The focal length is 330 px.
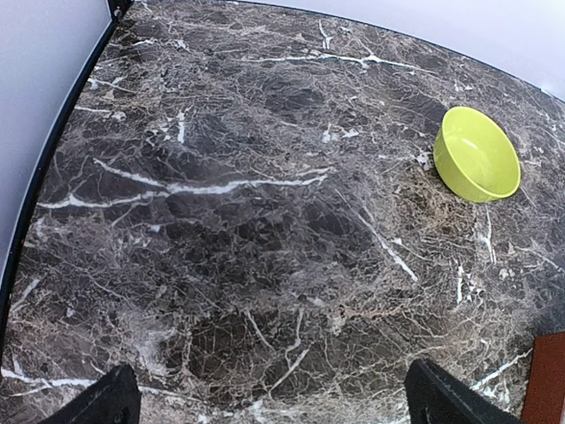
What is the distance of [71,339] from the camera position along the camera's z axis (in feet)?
0.71

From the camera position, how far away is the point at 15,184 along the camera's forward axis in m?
0.27

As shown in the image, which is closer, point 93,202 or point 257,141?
point 93,202

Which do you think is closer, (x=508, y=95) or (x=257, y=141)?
(x=257, y=141)

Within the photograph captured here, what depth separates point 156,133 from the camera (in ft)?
1.00

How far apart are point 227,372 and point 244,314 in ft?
0.16

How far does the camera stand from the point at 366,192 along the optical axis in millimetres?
317

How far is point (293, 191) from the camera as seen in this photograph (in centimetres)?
30.3

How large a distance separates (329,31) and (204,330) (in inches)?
16.06

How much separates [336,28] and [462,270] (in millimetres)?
361

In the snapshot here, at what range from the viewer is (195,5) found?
1.309 ft

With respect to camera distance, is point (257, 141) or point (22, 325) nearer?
point (22, 325)

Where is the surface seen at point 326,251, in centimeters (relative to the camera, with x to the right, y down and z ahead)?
(3.8, 3.4, 28.6)

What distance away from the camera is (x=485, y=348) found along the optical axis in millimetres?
272

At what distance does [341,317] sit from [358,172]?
0.14 m

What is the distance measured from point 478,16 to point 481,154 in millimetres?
275

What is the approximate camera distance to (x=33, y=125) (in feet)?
0.95

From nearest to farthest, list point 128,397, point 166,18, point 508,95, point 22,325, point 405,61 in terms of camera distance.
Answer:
point 128,397 < point 22,325 < point 166,18 < point 405,61 < point 508,95

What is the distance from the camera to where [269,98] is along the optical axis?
345 mm

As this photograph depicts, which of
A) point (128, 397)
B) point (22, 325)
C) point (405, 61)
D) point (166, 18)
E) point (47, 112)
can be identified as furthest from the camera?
point (405, 61)

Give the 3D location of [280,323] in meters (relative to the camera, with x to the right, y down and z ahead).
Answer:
(-0.001, 0.089, 0.255)

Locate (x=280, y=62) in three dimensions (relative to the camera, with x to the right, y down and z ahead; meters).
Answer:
(-0.002, -0.181, 0.371)

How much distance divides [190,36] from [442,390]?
1.424ft
